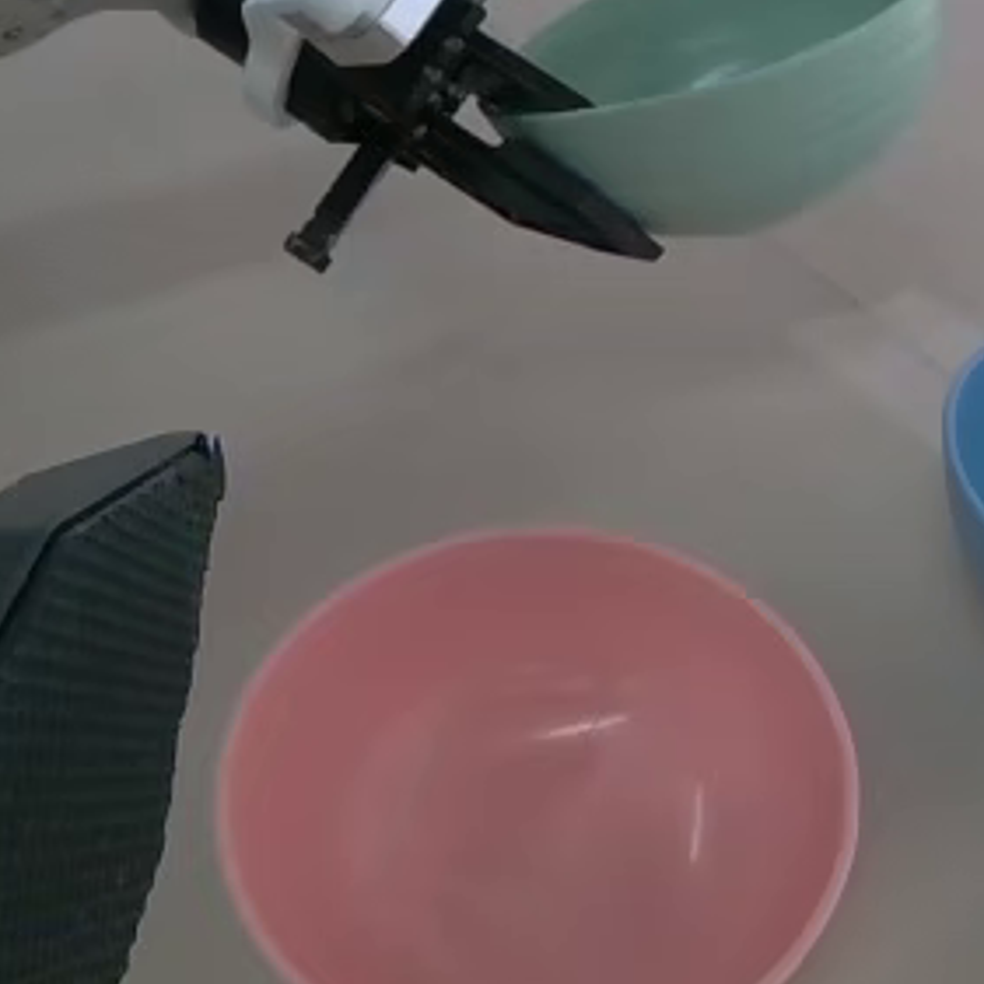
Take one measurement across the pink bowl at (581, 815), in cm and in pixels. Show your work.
True size ≈ 12.6 cm
Opposite edges: (218, 815), (856, 815)
Apparent size = 856 - 218 = 638 px
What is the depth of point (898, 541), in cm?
40.5
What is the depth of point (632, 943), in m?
0.304
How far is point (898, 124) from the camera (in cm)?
38.0
